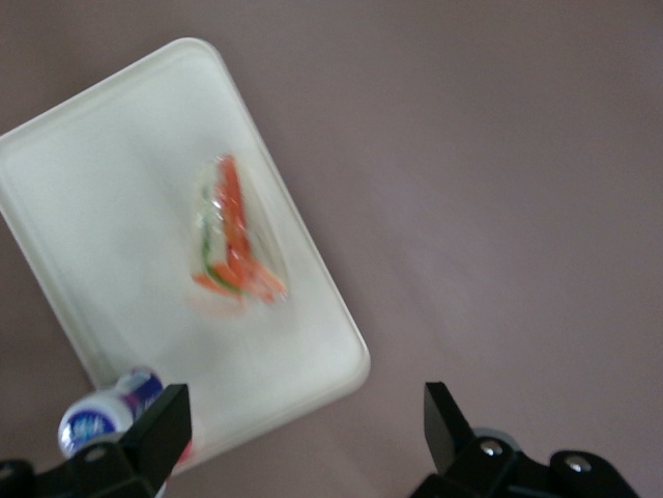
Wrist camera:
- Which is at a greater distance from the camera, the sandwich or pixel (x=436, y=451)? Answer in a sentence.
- Depth comparison of the sandwich and pixel (x=436, y=451): the farther is the sandwich.
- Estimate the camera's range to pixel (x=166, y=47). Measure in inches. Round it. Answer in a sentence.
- From the look of it, pixel (x=166, y=47) is 15 inches from the camera.
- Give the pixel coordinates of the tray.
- (x=92, y=197)
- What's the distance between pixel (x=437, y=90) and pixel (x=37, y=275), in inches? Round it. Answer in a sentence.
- The direct distance between pixel (x=437, y=90) and pixel (x=37, y=275) works out to 17 inches.
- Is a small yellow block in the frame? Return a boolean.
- false
